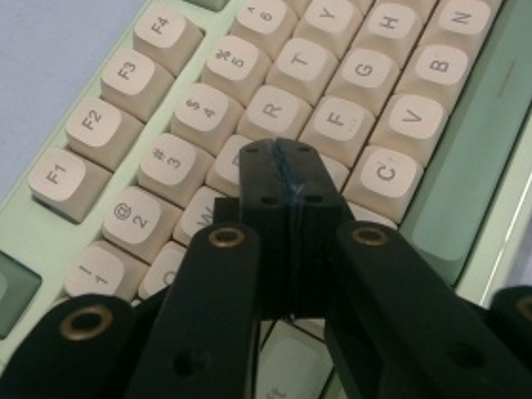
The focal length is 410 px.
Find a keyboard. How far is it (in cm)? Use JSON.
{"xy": [413, 71], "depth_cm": 12.1}
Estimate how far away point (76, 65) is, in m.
0.184
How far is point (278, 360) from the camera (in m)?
0.101
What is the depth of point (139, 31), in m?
0.130
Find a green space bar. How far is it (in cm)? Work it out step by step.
Location: (441, 225)
Endpoints: (459, 104), (518, 130)
Size in the image = sqrt((518 - 459)^2 + (130 - 104)^2) = 64 px
True size ≈ 1.7 cm
Depth = focal length * true size / size in the image = 410 * 1.7 / 64 = 10.9 cm
